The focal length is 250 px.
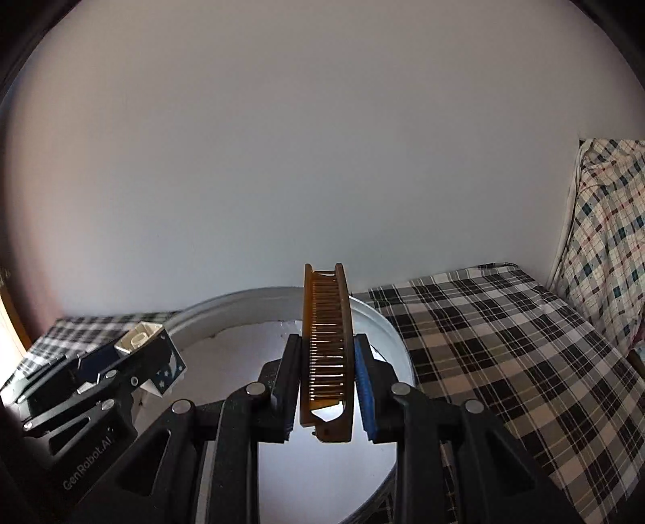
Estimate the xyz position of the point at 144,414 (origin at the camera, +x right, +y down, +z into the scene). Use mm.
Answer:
(-173, 132, 164)

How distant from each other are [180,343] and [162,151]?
0.920 ft

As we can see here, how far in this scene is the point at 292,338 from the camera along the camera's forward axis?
114 millimetres

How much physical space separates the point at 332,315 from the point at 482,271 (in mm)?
376

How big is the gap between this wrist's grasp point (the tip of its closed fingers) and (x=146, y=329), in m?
0.121

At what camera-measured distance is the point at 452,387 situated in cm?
19.6

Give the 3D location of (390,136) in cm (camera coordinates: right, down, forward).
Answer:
(9.1, -19.5, 29.4)

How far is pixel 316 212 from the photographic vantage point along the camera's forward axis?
33.8cm

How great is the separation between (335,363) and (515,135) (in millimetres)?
471

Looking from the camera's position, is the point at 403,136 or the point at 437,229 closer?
the point at 403,136

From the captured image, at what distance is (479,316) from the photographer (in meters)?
0.281

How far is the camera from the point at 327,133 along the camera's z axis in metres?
0.291

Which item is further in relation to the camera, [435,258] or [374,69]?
[435,258]

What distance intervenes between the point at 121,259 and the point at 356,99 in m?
0.476

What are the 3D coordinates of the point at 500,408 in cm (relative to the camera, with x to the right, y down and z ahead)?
(15.7, 11.8, 15.7)

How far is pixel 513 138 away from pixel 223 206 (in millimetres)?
495

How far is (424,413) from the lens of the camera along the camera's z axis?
0.210 ft

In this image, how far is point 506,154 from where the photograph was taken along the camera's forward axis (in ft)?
0.982

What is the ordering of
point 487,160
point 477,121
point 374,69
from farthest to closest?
point 487,160 > point 477,121 > point 374,69

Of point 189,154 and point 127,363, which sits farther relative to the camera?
point 189,154

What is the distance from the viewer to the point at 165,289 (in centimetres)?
37.6

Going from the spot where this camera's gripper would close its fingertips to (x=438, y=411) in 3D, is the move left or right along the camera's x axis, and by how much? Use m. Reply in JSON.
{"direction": "right", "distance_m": 0.037}

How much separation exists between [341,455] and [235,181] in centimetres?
34.0

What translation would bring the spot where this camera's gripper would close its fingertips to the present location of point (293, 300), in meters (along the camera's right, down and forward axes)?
(-0.037, -0.009, 0.155)

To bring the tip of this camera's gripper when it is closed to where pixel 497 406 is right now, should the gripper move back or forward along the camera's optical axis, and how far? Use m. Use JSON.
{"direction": "forward", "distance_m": 0.031}

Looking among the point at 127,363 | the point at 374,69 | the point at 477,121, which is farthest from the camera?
the point at 477,121

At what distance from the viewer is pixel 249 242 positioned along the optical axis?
1.152 ft
